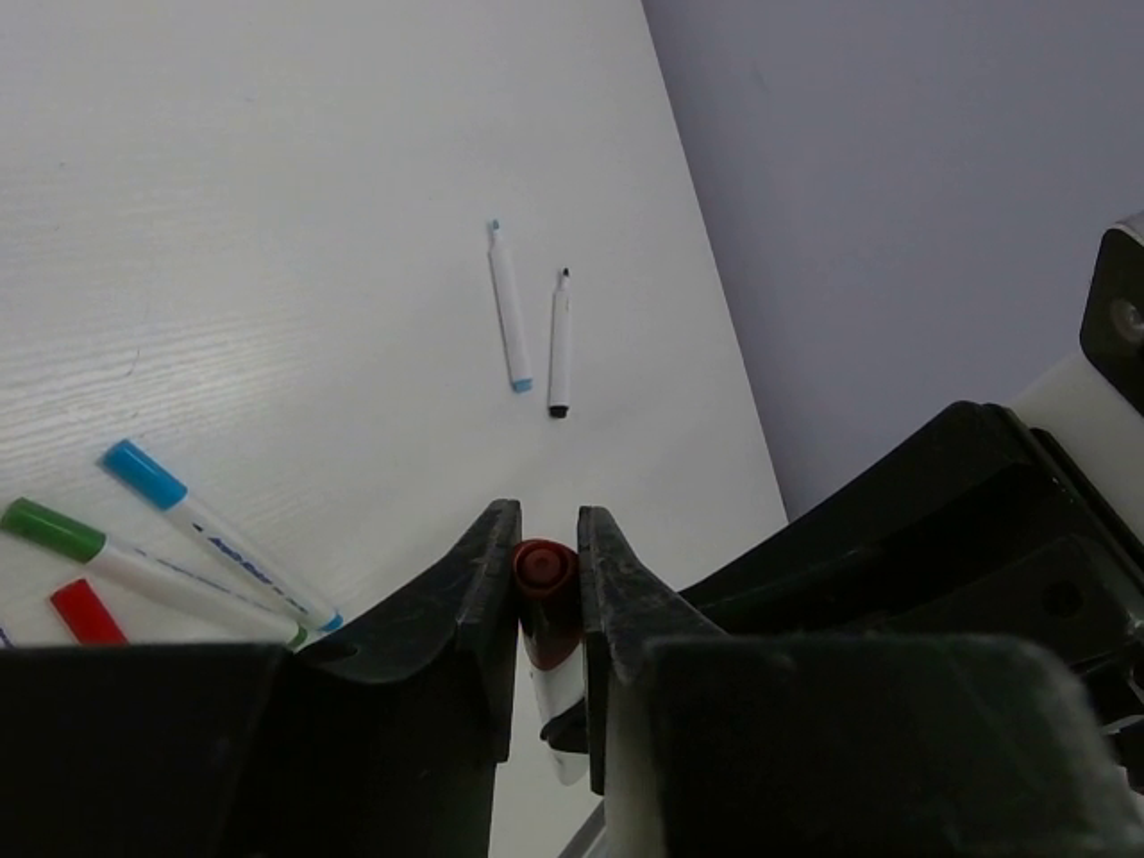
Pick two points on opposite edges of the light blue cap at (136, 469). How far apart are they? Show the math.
Actual span: about 3.1 cm
Endpoints: (110, 449), (178, 501)
Apparent span = sqrt((178 - 110)^2 + (501 - 449)^2) = 86 px
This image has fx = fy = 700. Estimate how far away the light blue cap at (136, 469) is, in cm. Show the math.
Depth = focal length * actual span / apparent span = 700 * 3.1 / 86 = 25.2 cm
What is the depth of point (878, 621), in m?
0.169
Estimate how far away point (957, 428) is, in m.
0.159
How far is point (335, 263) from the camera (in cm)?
35.8
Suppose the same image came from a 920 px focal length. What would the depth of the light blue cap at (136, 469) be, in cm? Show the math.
Depth = focal length * actual span / apparent span = 920 * 3.1 / 86 = 33.2 cm
